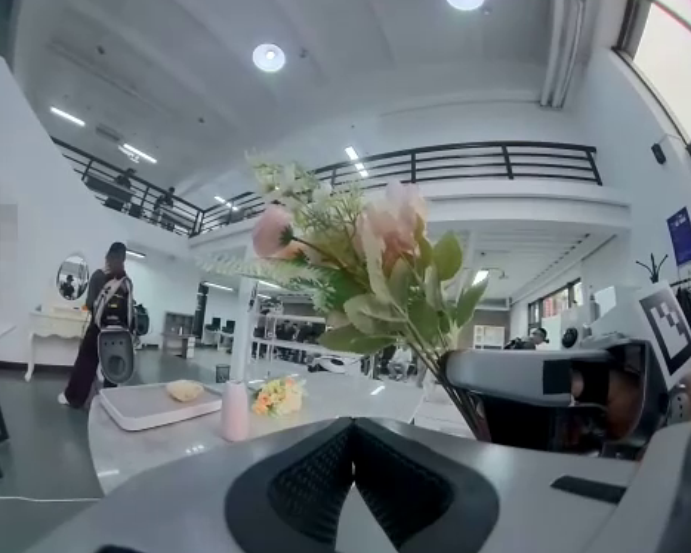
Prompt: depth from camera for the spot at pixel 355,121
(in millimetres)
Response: The camera is 4207 mm from the spot at pixel 355,121.

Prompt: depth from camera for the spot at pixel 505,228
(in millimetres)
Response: The camera is 2396 mm from the spot at pixel 505,228.

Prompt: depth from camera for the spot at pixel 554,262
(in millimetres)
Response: The camera is 3390 mm from the spot at pixel 554,262.

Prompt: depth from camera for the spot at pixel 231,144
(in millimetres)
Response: The camera is 5386 mm from the spot at pixel 231,144.

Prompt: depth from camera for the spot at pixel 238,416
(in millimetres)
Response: The camera is 372 mm from the spot at pixel 238,416.

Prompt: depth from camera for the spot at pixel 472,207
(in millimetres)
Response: The camera is 2361 mm from the spot at pixel 472,207.

